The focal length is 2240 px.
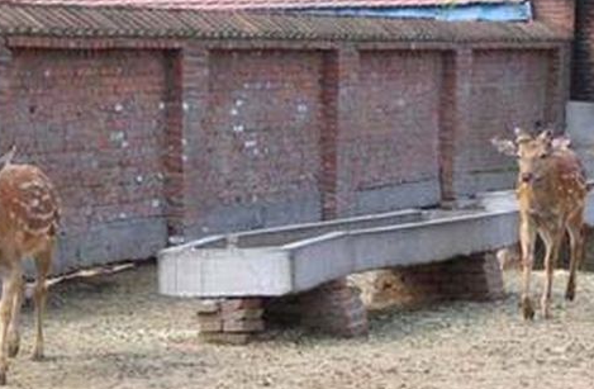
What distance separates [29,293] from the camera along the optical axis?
17967 millimetres

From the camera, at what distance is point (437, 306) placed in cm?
1828

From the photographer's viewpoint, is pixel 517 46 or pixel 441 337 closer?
pixel 441 337

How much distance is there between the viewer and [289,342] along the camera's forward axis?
619 inches

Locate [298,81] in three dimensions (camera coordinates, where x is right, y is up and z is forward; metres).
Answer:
(0.01, 1.18, 23.51)

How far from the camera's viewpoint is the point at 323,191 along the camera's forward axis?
2403 cm

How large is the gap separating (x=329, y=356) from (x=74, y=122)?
5.10m

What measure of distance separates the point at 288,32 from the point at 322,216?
85.0 inches

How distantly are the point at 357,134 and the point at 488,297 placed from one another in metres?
6.71

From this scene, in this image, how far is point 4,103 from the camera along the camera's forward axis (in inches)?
720

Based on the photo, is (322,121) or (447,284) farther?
(322,121)

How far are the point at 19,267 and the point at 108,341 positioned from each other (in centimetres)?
154

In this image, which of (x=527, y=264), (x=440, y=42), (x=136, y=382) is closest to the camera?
(x=136, y=382)

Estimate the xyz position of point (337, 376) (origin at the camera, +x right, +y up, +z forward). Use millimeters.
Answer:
(256, -1151, 14143)

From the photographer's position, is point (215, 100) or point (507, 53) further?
point (507, 53)

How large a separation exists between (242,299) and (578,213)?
161 inches

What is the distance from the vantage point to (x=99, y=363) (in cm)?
1474

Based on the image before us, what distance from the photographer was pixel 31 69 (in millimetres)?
18849

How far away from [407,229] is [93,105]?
3.69 meters

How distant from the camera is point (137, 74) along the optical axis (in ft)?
67.1

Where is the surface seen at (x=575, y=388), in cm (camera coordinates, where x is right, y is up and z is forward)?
(171, -119, 1371)

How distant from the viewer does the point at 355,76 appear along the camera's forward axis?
2468 centimetres

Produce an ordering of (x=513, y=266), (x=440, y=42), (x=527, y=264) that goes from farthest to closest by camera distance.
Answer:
1. (x=440, y=42)
2. (x=513, y=266)
3. (x=527, y=264)
